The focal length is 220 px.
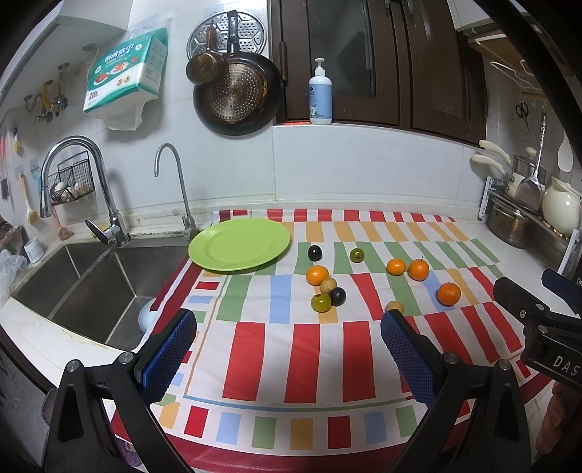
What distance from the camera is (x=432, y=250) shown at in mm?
434

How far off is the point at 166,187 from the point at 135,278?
1.007ft

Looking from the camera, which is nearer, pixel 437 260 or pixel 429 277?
pixel 429 277

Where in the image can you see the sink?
(91, 280)

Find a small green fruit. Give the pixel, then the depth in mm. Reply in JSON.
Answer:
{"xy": [357, 255], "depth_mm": 403}

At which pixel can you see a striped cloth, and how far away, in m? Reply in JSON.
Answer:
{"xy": [302, 349], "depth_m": 0.257}

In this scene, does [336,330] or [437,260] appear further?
[437,260]

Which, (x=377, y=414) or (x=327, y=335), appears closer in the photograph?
(x=377, y=414)

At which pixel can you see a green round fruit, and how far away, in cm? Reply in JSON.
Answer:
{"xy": [321, 302], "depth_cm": 30.1}

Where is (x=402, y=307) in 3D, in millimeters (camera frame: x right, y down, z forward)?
(164, 87, 283)

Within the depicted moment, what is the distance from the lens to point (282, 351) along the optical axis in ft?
0.839

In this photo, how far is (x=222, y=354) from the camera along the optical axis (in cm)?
25.1

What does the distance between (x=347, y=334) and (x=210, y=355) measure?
0.180 metres

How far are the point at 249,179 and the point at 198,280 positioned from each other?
31.4cm

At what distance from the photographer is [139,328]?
0.518m

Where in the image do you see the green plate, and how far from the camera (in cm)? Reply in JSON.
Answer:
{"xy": [240, 245], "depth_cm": 47.8}

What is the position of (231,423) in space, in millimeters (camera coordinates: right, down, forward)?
(-59, 182, 172)

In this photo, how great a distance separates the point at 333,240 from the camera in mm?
487

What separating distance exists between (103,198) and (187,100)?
0.468 metres

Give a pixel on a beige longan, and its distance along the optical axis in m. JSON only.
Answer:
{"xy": [328, 284], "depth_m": 0.333}

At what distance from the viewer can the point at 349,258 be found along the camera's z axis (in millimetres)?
425

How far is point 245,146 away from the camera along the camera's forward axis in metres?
0.526

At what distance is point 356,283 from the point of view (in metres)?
0.361
